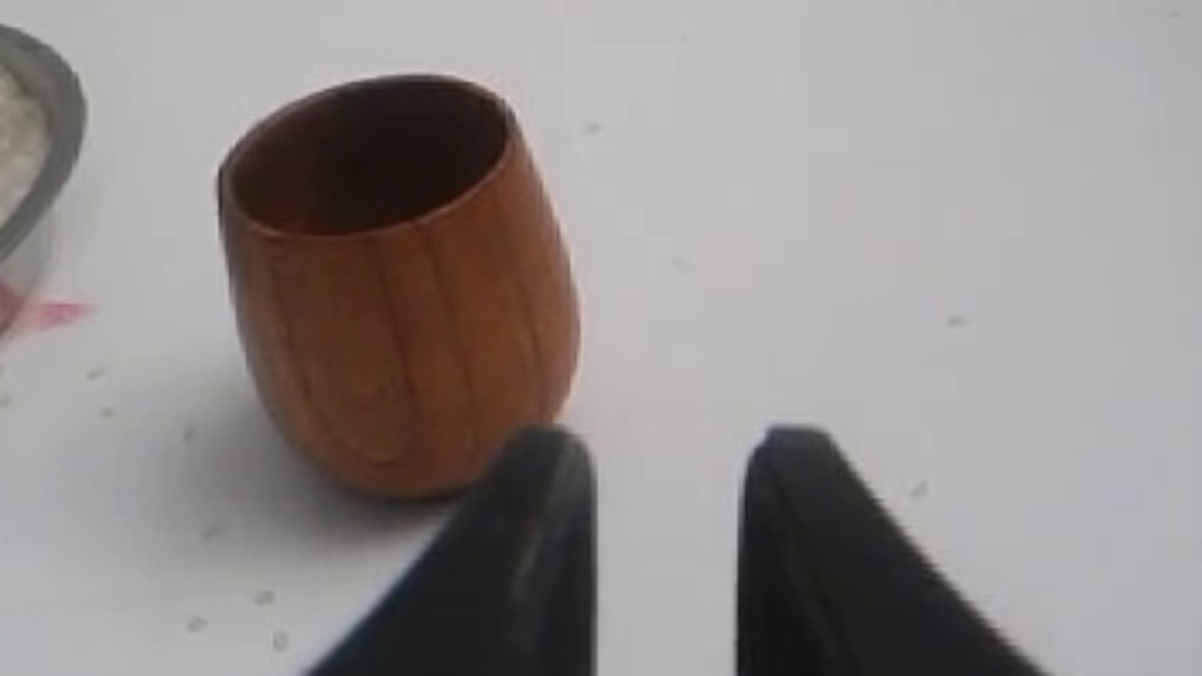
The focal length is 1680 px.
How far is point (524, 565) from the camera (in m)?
0.099
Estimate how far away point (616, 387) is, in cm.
41.1
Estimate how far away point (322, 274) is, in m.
0.345
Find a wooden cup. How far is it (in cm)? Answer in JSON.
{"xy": [397, 268], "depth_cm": 34.6}
